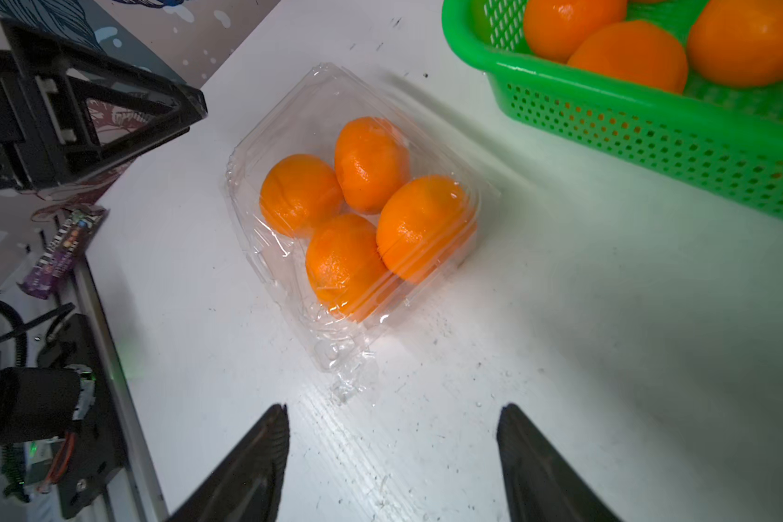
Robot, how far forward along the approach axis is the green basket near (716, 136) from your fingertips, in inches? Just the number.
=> 3.8
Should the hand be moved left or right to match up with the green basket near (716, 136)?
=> right
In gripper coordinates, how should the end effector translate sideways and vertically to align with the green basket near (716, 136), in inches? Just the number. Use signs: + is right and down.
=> 6.2, -2.4
